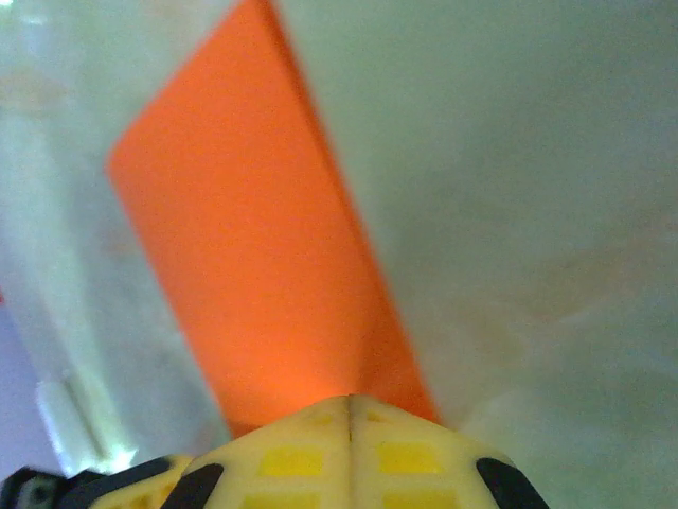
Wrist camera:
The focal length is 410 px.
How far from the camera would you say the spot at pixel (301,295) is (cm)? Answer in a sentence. The camera is separated from the spot at pixel (301,295) by 10.0 cm.
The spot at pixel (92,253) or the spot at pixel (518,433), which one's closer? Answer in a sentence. Measured from the camera, the closer of the spot at pixel (518,433) and the spot at pixel (92,253) is the spot at pixel (518,433).
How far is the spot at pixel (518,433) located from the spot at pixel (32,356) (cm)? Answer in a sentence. The actual distance between the spot at pixel (518,433) and the spot at pixel (32,356) is close to 60.5 cm.
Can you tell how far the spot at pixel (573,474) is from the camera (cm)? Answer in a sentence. The distance between the camera and the spot at pixel (573,474) comes out to 6.7 cm.
